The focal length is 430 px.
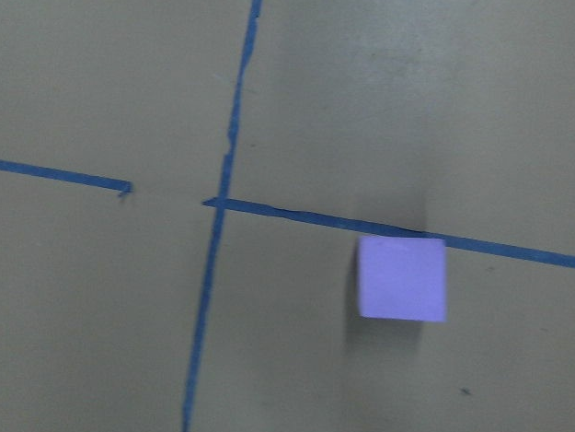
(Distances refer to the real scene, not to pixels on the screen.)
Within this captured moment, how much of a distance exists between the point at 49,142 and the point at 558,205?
470 millimetres

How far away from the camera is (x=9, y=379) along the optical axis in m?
0.405

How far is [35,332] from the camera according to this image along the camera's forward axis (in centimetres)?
40.4

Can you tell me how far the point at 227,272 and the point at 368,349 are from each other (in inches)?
5.60

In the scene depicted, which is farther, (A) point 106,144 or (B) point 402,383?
(A) point 106,144

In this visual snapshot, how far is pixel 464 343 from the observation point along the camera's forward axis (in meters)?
0.363

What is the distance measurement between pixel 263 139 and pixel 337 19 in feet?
0.423

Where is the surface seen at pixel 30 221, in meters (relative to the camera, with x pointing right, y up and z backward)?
(-0.248, -0.005, -0.412)

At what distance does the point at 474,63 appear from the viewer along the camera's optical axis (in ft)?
1.229

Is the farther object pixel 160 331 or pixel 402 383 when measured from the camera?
pixel 160 331

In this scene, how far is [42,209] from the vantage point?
16.18 inches

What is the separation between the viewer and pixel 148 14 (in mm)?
410

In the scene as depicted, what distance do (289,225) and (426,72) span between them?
18.3 cm

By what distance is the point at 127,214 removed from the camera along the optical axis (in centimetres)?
40.1

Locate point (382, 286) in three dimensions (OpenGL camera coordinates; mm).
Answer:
(70, -52, -314)

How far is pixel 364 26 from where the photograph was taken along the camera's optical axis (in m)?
0.387

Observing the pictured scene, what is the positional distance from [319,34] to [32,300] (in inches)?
14.52

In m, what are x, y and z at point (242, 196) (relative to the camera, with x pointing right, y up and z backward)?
(-0.041, 0.018, -0.390)

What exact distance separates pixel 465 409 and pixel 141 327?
0.294 m

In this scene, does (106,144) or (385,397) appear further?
(106,144)

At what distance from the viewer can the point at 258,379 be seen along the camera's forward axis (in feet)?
1.246
